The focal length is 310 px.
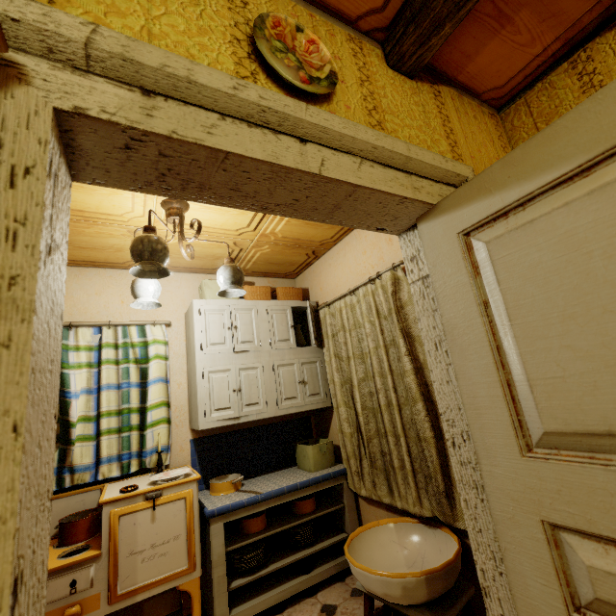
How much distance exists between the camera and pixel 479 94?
164cm

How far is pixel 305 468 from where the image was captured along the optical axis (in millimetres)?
2926

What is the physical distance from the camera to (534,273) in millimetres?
831

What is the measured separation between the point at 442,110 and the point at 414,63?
9.6 inches

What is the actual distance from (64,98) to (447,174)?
1.13m

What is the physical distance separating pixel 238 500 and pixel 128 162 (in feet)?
8.02

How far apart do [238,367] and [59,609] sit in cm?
175

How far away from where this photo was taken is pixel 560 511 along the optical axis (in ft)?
2.55

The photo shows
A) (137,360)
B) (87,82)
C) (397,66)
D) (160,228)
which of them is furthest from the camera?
(137,360)

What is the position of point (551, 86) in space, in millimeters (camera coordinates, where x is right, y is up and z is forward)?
(1209, 1104, 1532)

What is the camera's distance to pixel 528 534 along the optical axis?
0.84 metres

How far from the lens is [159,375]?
9.10ft

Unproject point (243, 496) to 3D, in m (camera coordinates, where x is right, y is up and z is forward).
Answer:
(-0.51, -1.49, 2.44)

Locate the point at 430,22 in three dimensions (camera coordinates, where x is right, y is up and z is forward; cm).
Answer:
(46, 107, 115)

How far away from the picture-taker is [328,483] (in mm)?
2717

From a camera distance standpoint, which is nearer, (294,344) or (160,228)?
(160,228)

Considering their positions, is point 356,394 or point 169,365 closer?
point 356,394

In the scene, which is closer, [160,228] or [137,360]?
[160,228]

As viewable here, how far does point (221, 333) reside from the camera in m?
2.79

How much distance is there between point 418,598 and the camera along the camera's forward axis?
62.6 inches

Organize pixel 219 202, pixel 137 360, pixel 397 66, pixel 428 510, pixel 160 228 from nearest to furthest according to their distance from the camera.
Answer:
pixel 219 202
pixel 397 66
pixel 428 510
pixel 160 228
pixel 137 360

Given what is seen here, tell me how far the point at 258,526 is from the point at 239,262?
7.81 ft

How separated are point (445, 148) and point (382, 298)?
4.03 feet
